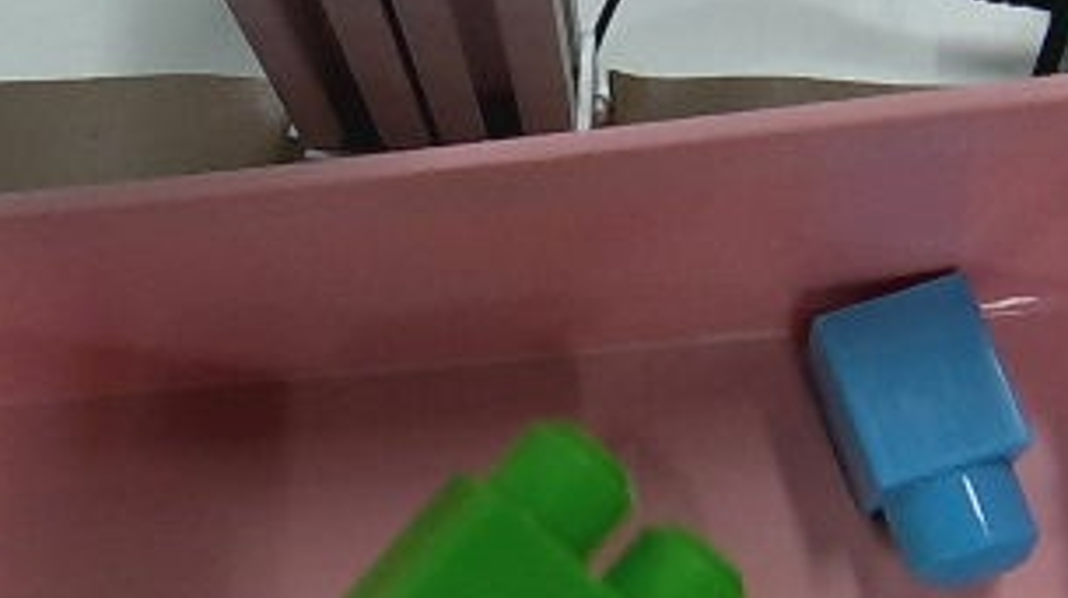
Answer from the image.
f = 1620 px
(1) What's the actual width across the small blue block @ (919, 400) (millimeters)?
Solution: about 35 millimeters
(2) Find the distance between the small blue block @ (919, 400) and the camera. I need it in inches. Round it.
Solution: about 13 inches
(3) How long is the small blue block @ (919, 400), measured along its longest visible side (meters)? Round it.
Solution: about 0.06 meters
